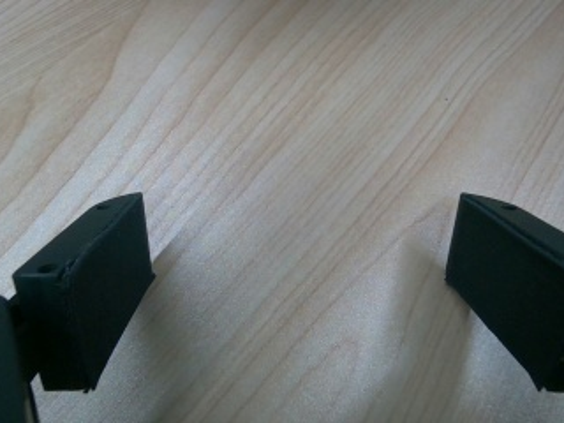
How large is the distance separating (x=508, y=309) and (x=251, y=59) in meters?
0.109

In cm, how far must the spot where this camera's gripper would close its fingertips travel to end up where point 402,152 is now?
4.0

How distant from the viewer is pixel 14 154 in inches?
4.48

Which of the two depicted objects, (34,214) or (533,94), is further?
(533,94)

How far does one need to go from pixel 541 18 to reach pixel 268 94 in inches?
4.42

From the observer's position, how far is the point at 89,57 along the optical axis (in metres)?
0.133

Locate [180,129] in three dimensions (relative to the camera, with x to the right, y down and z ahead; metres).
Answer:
(-0.032, -0.026, 0.120)

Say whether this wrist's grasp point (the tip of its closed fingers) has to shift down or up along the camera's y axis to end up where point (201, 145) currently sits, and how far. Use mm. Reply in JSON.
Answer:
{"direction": "up", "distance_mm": 27}

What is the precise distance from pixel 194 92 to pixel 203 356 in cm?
8.4

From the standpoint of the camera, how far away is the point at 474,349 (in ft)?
0.307

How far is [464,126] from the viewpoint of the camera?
125 mm

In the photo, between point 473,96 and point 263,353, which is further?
point 473,96

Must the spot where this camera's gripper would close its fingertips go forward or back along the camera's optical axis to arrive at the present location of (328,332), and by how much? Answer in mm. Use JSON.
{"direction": "back", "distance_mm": 19}

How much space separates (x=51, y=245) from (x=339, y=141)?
0.085 metres

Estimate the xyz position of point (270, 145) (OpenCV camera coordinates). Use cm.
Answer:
(-0.4, -2.1, 11.9)

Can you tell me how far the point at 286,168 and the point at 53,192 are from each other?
6.9cm

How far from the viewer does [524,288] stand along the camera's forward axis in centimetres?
7.2

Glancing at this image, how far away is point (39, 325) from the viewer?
6.0 cm

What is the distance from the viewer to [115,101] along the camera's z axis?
124 mm

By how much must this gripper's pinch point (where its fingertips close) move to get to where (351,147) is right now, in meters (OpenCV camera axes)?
(0.016, -0.026, 0.007)

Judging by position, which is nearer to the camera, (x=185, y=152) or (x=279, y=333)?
(x=279, y=333)

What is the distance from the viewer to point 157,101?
0.125 meters

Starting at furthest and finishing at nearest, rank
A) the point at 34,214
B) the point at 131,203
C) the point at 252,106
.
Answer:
the point at 252,106 → the point at 34,214 → the point at 131,203

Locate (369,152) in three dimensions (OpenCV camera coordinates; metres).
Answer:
(0.027, -0.018, 0.119)

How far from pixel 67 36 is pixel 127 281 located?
10.9 cm

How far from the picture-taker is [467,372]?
0.091 metres

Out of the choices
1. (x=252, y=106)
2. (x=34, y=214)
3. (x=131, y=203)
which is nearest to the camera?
(x=131, y=203)
